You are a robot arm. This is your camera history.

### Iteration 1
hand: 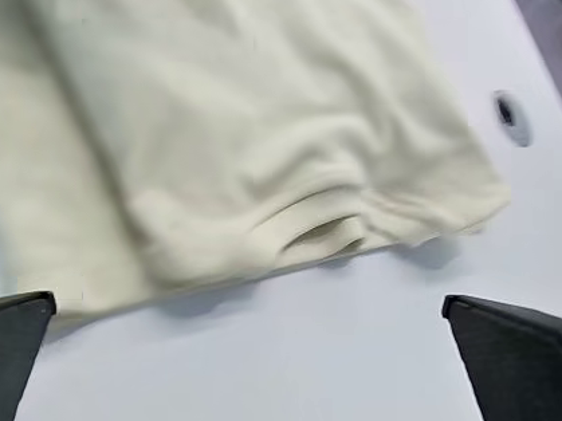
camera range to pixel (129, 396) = 136 mm

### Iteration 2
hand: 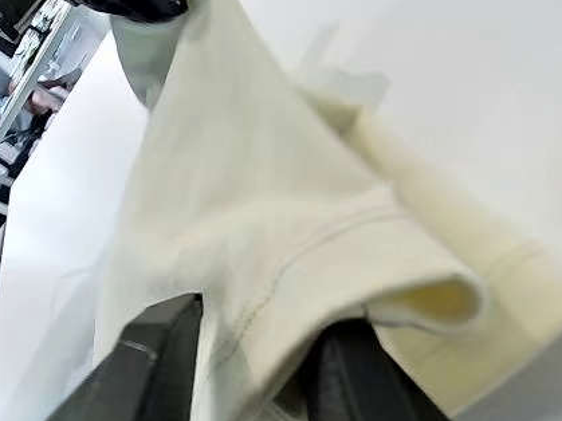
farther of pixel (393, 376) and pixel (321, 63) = pixel (321, 63)
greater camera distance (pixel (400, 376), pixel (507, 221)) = pixel (507, 221)

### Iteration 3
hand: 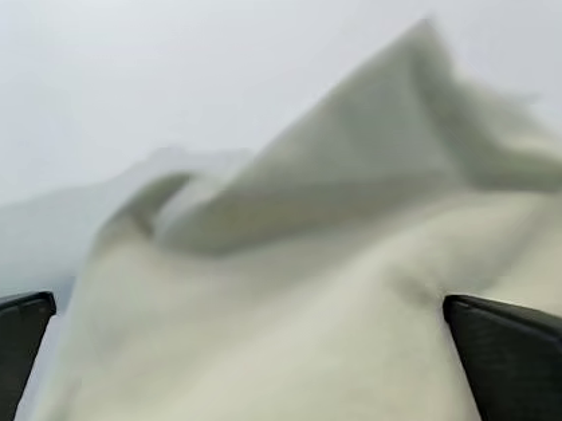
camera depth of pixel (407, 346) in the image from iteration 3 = 89 mm
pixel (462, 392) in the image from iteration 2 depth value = 89 mm
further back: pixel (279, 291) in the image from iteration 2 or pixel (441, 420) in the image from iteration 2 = pixel (279, 291) in the image from iteration 2
